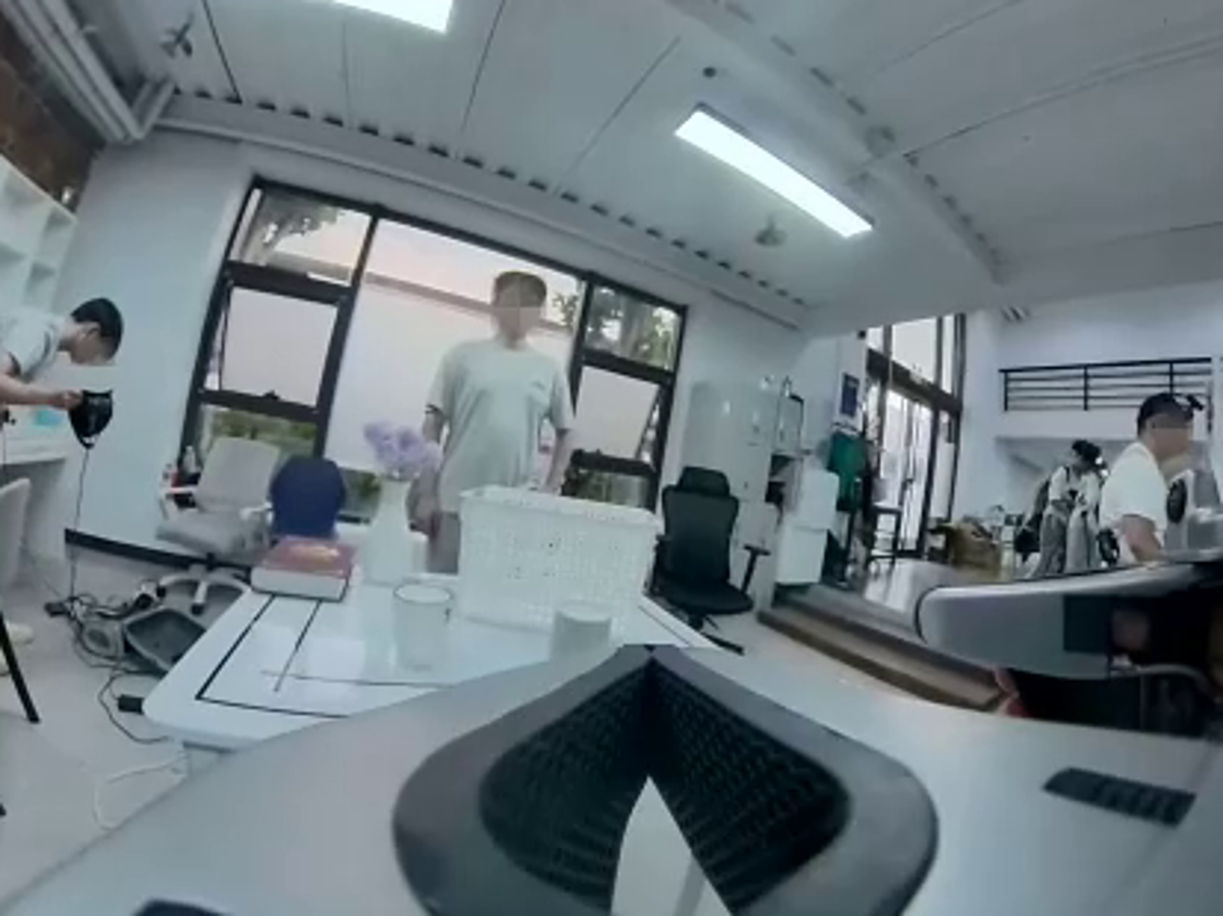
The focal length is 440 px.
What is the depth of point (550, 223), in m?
2.937
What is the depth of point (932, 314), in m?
3.120
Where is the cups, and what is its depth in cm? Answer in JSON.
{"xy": [423, 616], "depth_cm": 50.9}
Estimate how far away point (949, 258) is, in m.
2.653
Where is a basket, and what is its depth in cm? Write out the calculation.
Position in the image: (556, 551)
Opposite edges: (461, 553), (647, 565)
Size in the image = √((647 - 461)² + (565 - 553)²) = 186 px
True size ≈ 31.1 cm
Depth = focal length × true size / size in the image = 440 × 31.1 / 186 = 73.6 cm
